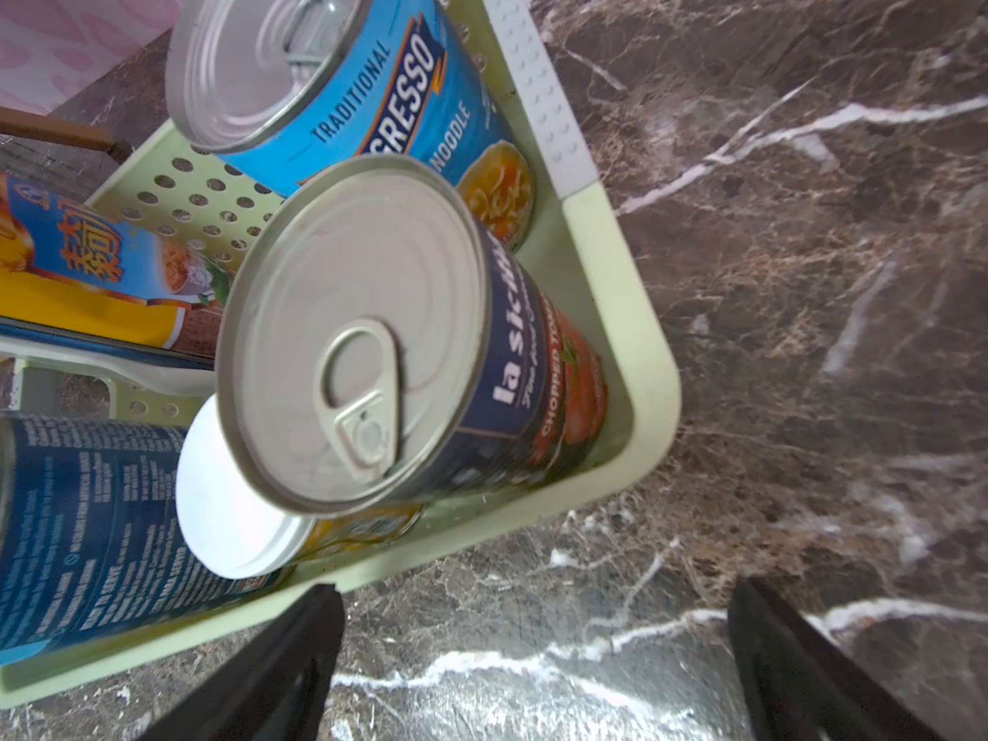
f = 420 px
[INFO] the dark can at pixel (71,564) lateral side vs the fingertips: Left
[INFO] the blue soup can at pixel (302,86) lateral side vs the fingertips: Left
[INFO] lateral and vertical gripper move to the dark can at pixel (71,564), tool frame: Left 15cm; down 3cm
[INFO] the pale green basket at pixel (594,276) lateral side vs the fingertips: Right
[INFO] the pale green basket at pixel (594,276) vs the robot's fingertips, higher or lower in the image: Higher
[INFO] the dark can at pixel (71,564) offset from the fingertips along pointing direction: 3cm
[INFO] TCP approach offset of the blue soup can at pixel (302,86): 7cm
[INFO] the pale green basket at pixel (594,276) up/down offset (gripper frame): Up 6cm
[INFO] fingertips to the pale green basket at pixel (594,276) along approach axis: 3cm
